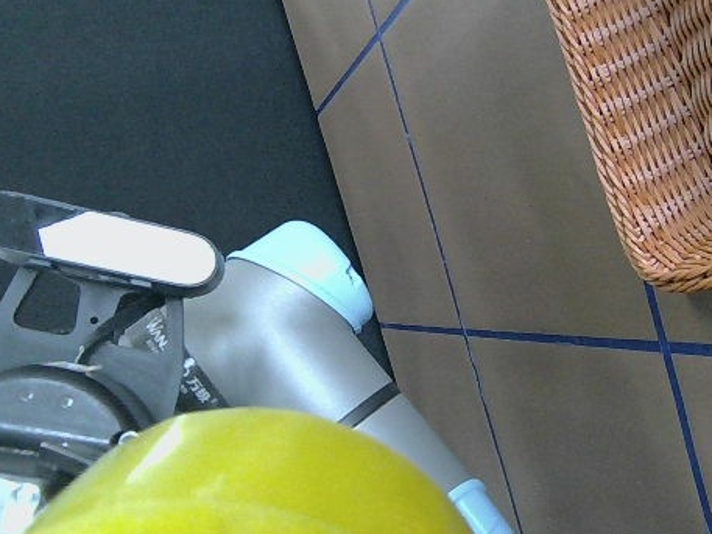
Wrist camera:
[request] What's the distance from my viewpoint to the surface at 465,133?
[reply] 78.1 cm.
[request] Tell me how far into the scene the surface at 186,449 sits, measured from the camera.
[reply] 13.3 cm.
[request] does the surface at 605,179 exceed 22 cm in distance from the camera
(Y/N)
[reply] Y.
